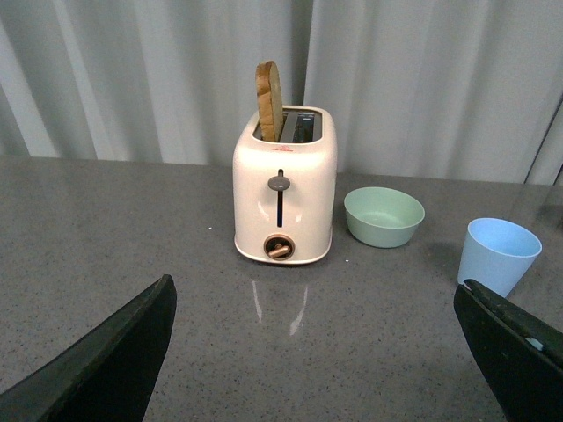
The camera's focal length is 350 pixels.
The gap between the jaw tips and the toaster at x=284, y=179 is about 28.8 centimeters.
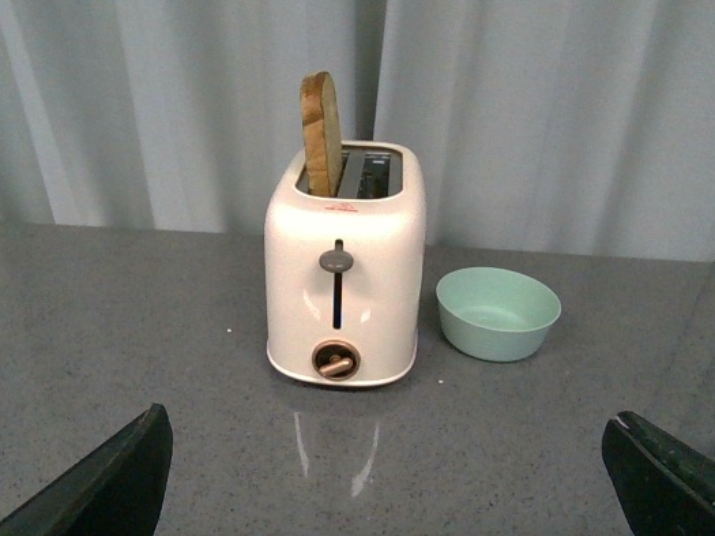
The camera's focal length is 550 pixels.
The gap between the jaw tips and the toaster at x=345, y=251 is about 29.8 centimeters.
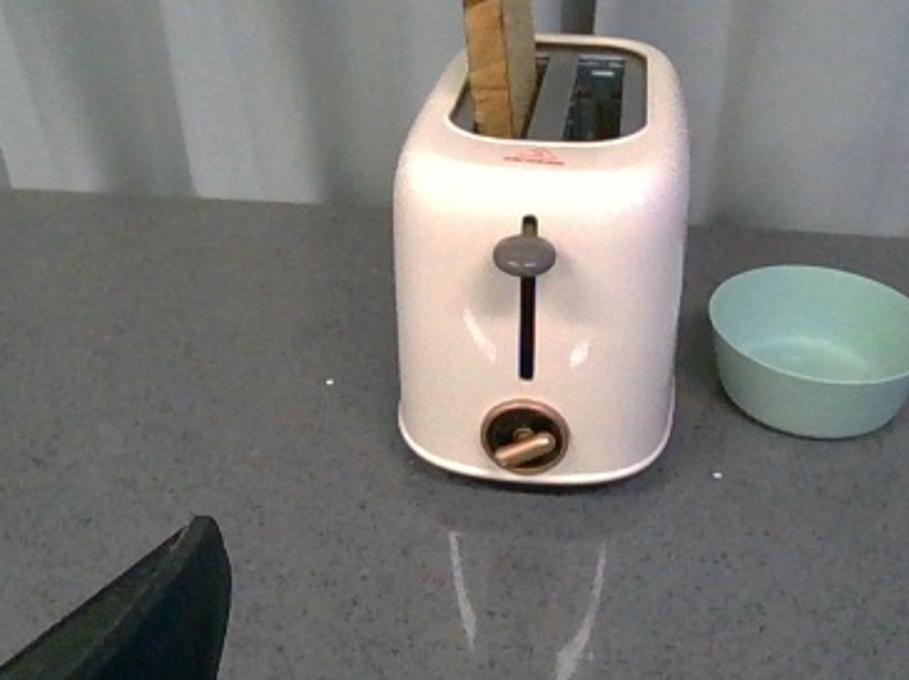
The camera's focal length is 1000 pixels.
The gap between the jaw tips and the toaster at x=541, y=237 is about 29.7 centimeters.
